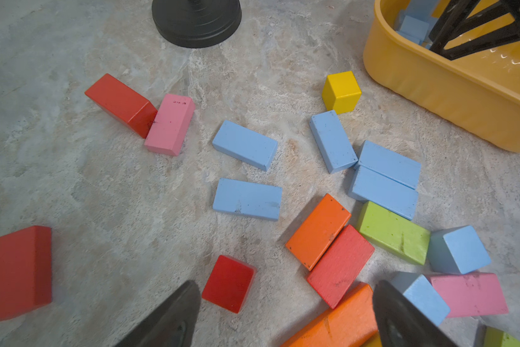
quick one: in the image, would the blue cube at (x=458, y=254) go down or up to get to the yellow tub at (x=512, y=100)? Answer: up
Which direction must the yellow tub at (x=512, y=100) be moved, horizontally, to be centred in the photograph? Answer: left
is a 1.9 centimetres opening between the fingers wide enough for the blue block at (x=236, y=140)? True or false? Answer: false
The blue cube at (x=458, y=254) is the destination. Which way should the blue block at (x=236, y=140) be pushed: left or right? Answer: right
Toward the blue block at (x=236, y=140), does the blue cube at (x=458, y=254) need to move up or down in the image? Answer: up
